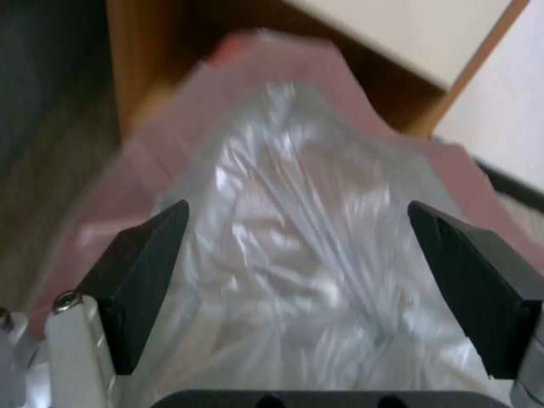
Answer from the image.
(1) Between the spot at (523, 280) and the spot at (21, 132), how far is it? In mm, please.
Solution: 541mm
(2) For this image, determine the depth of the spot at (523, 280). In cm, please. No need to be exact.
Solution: 8cm
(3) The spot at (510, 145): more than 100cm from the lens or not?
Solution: no
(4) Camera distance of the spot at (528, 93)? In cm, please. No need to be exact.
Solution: 61cm
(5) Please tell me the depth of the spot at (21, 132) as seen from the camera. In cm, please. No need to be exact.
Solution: 39cm
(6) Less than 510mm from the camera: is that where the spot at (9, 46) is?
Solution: yes
